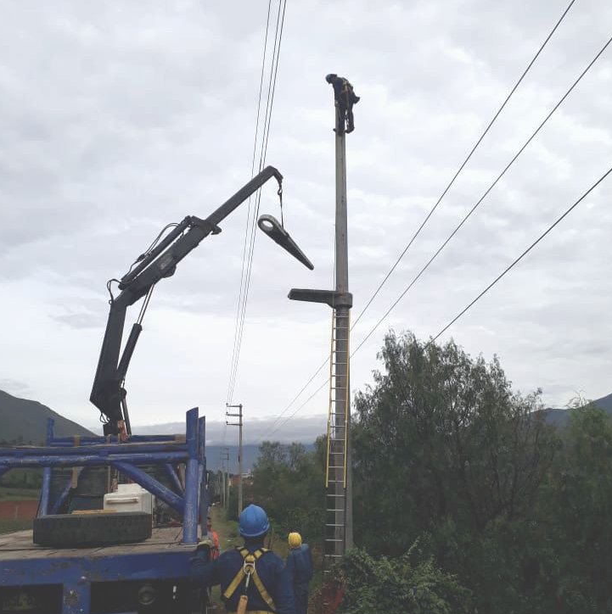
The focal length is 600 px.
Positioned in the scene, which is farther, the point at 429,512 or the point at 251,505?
the point at 429,512

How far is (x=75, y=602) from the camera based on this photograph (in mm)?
5399

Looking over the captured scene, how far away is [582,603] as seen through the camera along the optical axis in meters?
13.5

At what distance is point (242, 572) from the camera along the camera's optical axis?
4.21 metres

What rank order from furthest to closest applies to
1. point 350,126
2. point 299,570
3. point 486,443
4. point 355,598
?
point 486,443 → point 350,126 → point 355,598 → point 299,570

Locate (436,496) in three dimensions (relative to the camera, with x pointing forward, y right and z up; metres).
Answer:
(17.68, 3.89, -5.65)

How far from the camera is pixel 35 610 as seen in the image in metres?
5.49

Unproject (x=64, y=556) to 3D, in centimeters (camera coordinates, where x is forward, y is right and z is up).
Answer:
(550, -223, -231)

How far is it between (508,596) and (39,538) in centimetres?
1211

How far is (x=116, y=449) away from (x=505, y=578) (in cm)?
1176

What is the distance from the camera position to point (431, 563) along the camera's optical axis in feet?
30.4

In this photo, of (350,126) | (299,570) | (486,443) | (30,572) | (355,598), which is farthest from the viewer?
(486,443)

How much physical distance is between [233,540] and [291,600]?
2208 centimetres

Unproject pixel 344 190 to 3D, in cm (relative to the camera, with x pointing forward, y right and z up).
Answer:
(1208, 77, 236)

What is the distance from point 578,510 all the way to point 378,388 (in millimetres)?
6765

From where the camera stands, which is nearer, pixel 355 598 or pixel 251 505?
pixel 251 505

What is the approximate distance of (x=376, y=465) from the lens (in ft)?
60.0

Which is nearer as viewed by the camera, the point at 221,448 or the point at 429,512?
the point at 429,512

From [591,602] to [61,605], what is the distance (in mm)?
12529

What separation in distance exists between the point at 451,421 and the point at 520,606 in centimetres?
531

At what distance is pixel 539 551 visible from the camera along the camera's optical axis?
595 inches

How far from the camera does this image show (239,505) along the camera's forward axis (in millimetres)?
37773

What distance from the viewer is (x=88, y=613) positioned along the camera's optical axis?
5389 mm
